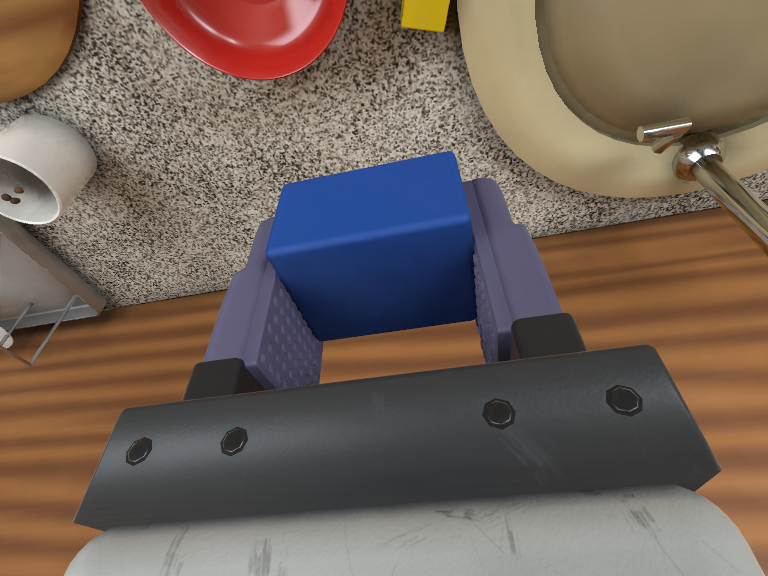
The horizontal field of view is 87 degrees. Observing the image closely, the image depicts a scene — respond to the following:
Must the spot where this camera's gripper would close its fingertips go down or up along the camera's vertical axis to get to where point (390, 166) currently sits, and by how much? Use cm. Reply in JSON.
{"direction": "up", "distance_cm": 1.9}

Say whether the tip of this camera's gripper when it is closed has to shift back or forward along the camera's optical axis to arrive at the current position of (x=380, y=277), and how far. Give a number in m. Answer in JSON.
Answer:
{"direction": "back", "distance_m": 0.028}

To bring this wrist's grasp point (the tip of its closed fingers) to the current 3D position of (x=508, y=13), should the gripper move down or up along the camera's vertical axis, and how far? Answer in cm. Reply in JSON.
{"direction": "up", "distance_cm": 23.8}

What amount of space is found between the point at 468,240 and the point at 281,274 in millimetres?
47

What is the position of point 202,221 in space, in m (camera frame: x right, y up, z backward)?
(-0.257, 0.094, -0.569)

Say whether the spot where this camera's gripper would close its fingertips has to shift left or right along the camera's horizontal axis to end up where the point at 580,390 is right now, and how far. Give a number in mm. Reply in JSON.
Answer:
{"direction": "right", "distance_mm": 29}

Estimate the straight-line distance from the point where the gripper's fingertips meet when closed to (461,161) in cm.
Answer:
41.0

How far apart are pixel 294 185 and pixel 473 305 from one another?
0.199ft

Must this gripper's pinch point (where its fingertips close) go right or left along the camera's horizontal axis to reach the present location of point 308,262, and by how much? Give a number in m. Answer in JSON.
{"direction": "left", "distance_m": 0.019}

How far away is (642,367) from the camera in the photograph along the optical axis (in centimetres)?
6.1

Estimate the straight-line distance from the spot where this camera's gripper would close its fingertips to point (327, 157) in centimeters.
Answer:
40.1

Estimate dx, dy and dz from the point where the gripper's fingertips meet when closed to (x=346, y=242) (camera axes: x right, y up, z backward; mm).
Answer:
(-9, -3, 36)

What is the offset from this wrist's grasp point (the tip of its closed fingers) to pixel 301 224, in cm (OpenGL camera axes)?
(-2.1, 0.2, 3.0)

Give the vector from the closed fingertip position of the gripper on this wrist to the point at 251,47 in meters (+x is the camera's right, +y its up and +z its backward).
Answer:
(-0.128, 0.218, -0.257)

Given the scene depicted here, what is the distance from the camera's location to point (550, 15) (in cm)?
37.9

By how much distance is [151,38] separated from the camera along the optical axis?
39.8 cm

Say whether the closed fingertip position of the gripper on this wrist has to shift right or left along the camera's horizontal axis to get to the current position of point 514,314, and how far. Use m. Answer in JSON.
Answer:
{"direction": "right", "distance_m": 0.025}

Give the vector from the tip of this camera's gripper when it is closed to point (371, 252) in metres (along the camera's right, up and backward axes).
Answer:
(-0.003, -0.005, 0.034)

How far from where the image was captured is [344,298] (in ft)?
0.358

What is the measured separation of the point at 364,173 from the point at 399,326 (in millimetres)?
45
